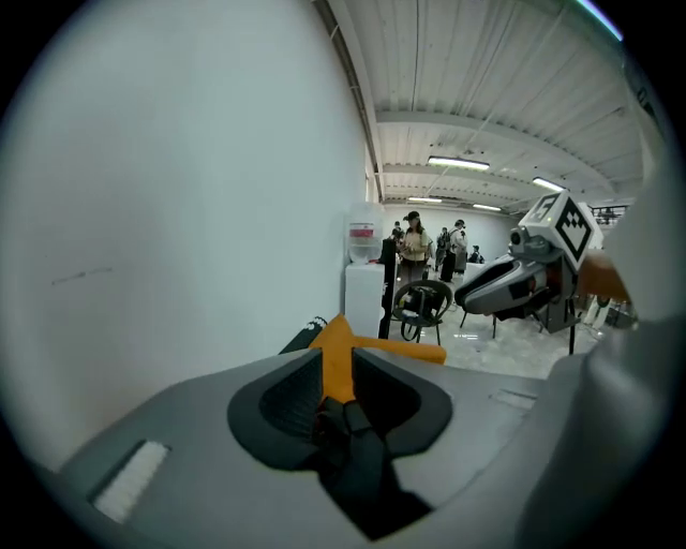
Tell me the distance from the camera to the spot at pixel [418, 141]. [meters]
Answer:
2.27 m
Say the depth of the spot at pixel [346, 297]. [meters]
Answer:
1.20 m
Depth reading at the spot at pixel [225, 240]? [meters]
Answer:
0.32 m
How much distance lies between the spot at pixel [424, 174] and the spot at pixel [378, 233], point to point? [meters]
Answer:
3.28 m
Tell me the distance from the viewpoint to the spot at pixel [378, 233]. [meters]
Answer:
1.14 m
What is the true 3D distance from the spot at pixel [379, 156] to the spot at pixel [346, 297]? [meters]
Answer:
2.89 m
